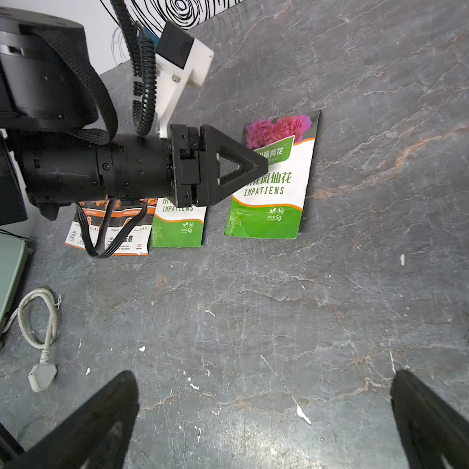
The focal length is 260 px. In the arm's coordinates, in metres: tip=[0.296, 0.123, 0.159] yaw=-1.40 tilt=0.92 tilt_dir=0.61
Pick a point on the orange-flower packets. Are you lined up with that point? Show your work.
Orange-flower packets: at (136, 240)
Spot straight below the gripper: (353, 356)
Gap right in the image ~ -0.306 m
Gap up in the image ~ 0.139 m
Image right, in the arm's axes = (cos(yaw), sin(yaw)) = (cos(-1.40), sin(-1.40)) = (0.170, -0.985)
Image up, in the arm's axes = (-sin(yaw), cos(yaw)) = (0.985, 0.170)
Move = gap right * image right + gap up * image up = -0.306 * (0.170, -0.985) + 0.139 * (0.985, 0.170) = (0.085, 0.325) m
Goal = tip + move = (0.296, 0.123) + (0.085, 0.325) = (0.381, 0.448) m
Distance to move = sqrt(0.085**2 + 0.325**2) = 0.336 m
Lined up (within 0.02 m)? 0.336 >= 0.02, so no
